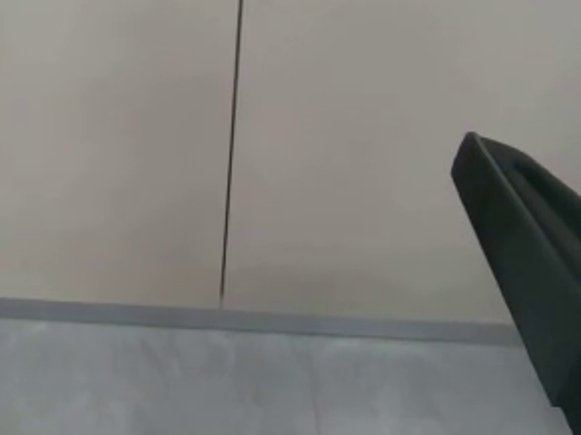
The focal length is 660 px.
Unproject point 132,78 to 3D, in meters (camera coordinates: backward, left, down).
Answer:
(-0.516, 0.131, -0.114)

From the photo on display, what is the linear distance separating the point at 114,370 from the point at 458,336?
434 mm

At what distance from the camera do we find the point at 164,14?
479 mm

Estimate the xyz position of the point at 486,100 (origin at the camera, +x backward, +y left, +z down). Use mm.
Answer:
(-558, -154, -95)

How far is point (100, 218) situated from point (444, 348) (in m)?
0.48

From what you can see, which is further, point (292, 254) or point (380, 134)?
point (292, 254)

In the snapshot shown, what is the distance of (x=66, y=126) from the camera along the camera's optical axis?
54.3 centimetres

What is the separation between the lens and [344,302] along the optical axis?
73.7 cm

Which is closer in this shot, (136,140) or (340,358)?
(136,140)

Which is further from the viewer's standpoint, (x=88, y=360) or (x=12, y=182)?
(x=88, y=360)

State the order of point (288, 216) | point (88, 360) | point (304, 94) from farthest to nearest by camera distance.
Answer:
1. point (88, 360)
2. point (288, 216)
3. point (304, 94)

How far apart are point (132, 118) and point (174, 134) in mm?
40

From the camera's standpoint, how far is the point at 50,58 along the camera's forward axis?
496 millimetres

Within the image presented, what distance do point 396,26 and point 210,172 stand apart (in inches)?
8.03

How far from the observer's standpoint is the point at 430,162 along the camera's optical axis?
601 millimetres

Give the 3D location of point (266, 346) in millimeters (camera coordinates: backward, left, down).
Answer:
(-841, 35, 164)

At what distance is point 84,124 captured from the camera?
54.4 centimetres

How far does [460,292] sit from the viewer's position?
0.73 meters

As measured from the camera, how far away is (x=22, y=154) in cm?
56.1

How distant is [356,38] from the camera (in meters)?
0.51

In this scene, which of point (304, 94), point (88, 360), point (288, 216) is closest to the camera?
point (304, 94)

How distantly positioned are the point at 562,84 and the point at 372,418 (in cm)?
43.5

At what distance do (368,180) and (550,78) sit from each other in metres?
0.17
